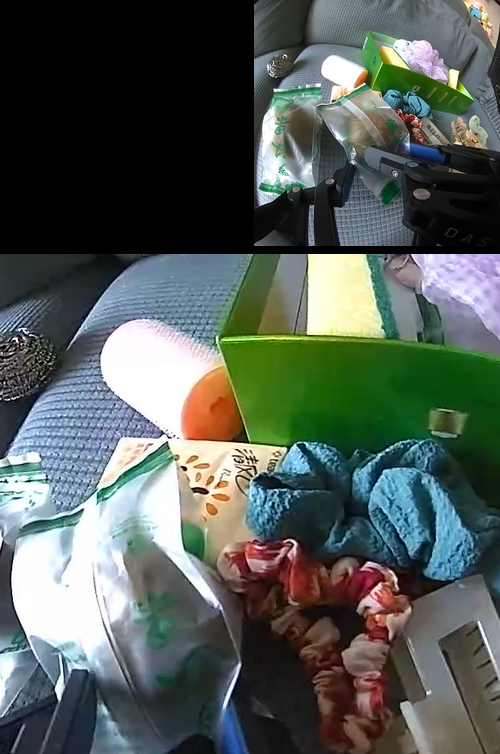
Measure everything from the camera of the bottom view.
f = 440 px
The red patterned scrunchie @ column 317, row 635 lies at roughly 122 mm from the camera.
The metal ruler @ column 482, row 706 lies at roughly 99 mm from the camera.
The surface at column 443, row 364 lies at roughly 114 mm from the camera.
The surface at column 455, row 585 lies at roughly 117 mm from the camera.
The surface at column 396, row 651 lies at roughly 111 mm from the camera.
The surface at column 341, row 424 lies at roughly 145 mm from the camera.
